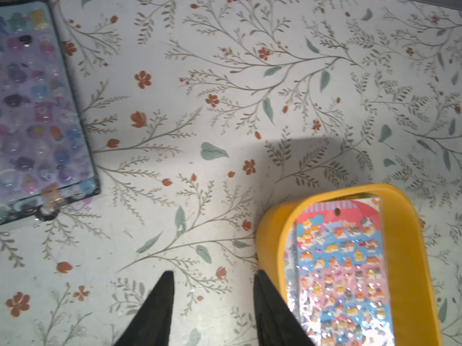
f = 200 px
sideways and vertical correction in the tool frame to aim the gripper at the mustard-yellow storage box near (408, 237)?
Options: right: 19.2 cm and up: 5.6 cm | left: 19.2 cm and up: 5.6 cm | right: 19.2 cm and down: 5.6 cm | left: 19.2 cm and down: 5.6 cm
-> right: 19.2 cm and down: 5.6 cm
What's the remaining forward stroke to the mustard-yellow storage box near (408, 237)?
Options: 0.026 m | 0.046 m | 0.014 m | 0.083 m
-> 0.083 m
